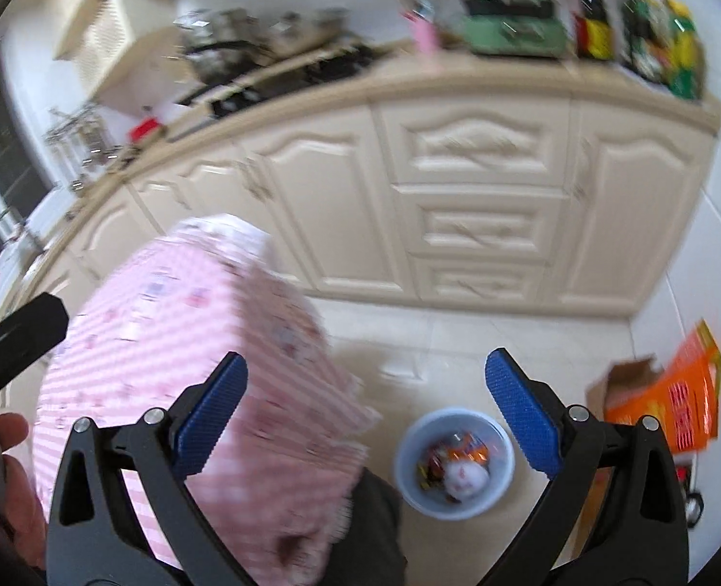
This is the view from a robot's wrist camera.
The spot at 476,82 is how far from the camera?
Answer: ~0.411 m
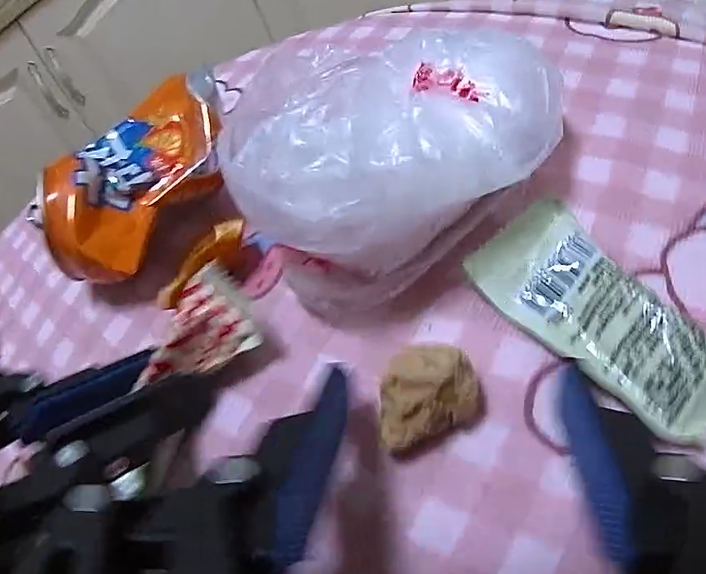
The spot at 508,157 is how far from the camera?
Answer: ~0.131 m
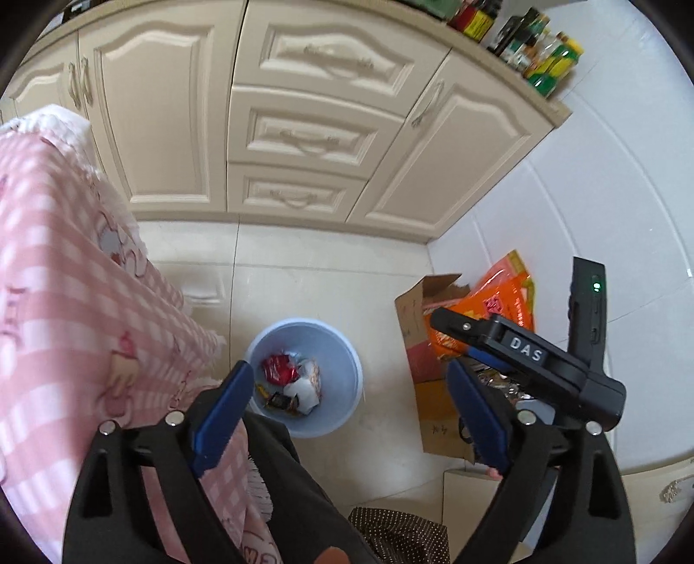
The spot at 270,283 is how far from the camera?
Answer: ~0.843 m
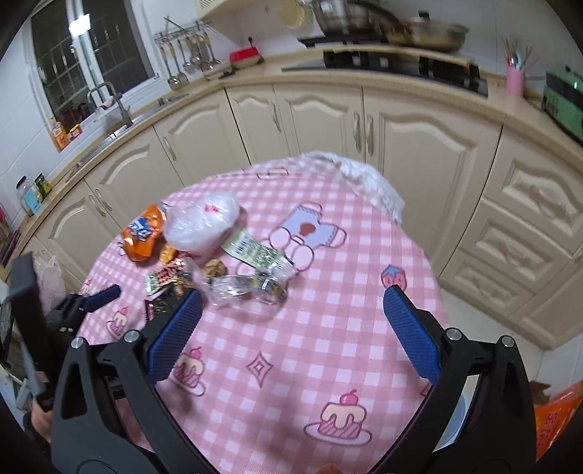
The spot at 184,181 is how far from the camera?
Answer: ~1.115 m
